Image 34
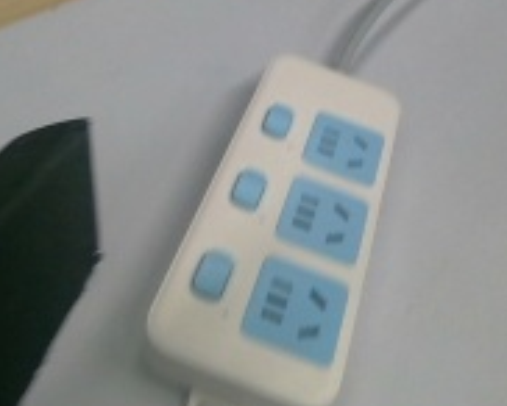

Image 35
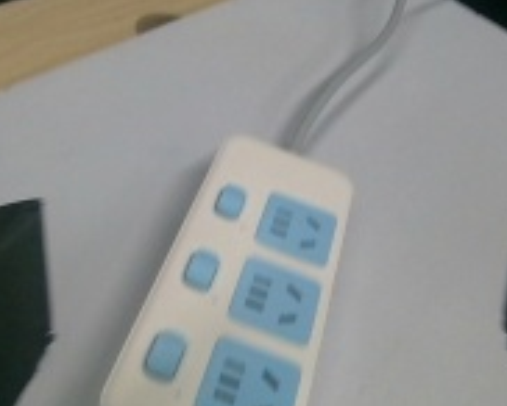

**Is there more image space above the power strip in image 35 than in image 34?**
yes

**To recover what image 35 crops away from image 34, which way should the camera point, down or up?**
down

